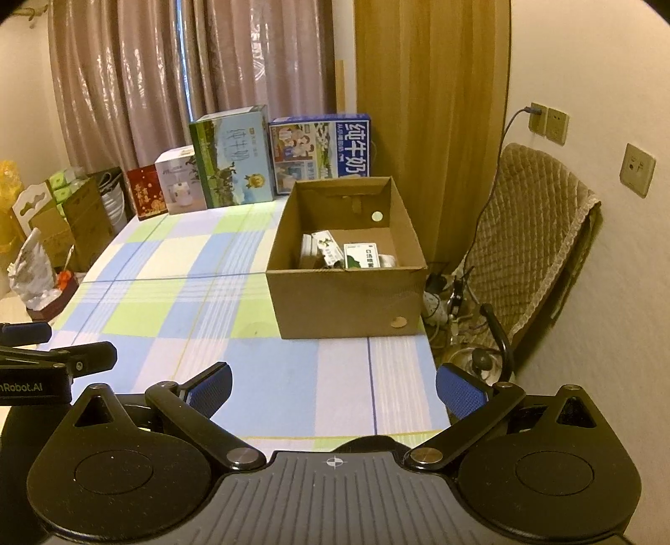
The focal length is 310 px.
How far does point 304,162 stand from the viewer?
84.6cm

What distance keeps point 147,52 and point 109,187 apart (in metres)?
0.828

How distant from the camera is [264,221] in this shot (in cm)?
80.4

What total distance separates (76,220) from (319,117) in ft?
4.073

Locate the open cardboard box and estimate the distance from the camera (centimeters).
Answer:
[348, 297], 43.1 centimeters

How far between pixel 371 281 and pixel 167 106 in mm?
1737

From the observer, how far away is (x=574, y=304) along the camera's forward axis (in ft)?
2.129

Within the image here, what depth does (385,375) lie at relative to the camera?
1.404ft

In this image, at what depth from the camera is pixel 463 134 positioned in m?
0.880

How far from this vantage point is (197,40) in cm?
116.2

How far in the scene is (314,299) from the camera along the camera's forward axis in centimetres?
43.5

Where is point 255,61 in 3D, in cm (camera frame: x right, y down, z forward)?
(-41.4, -120.4, 130.0)

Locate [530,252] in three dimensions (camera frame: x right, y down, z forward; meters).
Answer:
(0.534, -0.101, 0.729)

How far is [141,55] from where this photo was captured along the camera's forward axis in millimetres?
1152

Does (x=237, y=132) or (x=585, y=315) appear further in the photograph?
(x=237, y=132)

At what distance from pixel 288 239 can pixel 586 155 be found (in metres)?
0.732

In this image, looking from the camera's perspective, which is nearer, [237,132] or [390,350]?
[390,350]

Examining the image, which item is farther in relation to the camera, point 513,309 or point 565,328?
point 513,309

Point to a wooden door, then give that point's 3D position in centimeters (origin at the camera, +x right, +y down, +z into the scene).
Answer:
[427, 104], at (29.0, -57.0, 81.5)
